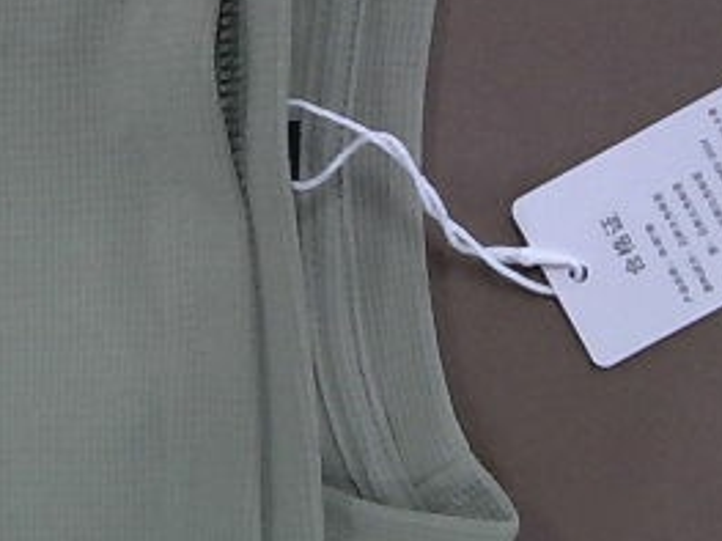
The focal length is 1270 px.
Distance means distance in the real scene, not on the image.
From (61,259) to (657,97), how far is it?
13.1 cm

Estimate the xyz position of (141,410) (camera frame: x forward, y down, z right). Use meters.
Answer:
(0.276, 0.029, -0.047)

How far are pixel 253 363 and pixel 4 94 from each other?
79 millimetres

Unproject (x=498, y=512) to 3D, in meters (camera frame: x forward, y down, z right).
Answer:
(0.269, 0.050, 0.029)

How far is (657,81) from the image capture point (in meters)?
0.261

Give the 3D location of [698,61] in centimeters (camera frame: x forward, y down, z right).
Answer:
(25.9, -4.3, 7.0)

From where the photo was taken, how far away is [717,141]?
26.0 centimetres

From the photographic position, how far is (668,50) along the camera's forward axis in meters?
0.260

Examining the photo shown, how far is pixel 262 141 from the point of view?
0.263m

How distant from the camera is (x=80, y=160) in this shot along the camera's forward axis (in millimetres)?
273

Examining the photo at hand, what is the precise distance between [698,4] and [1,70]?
0.489 feet

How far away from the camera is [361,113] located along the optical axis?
0.268m

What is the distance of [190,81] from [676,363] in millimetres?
118

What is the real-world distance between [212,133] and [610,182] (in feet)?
0.276

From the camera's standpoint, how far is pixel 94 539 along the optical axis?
28.1 cm

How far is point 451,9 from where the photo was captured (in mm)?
265

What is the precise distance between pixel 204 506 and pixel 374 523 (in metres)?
0.036

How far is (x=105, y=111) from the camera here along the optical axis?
27.2 cm
